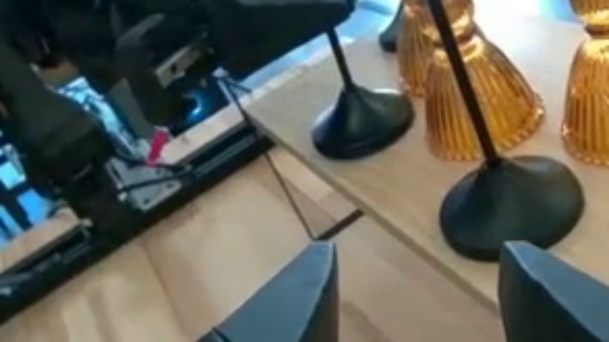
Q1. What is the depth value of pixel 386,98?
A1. 434 mm

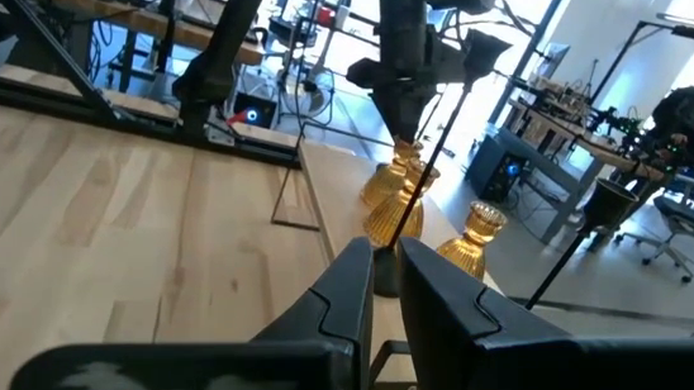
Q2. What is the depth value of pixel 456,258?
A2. 406 mm

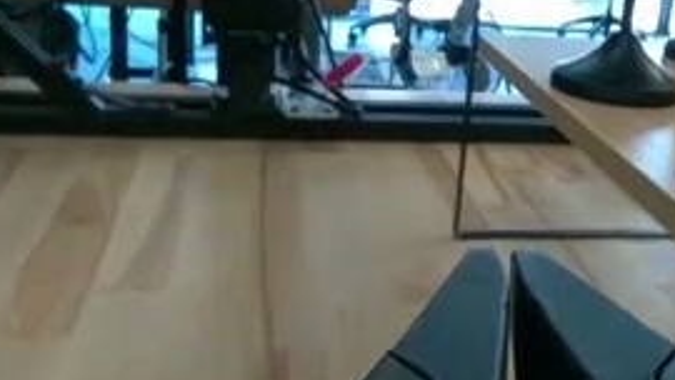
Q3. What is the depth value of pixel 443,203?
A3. 638 mm

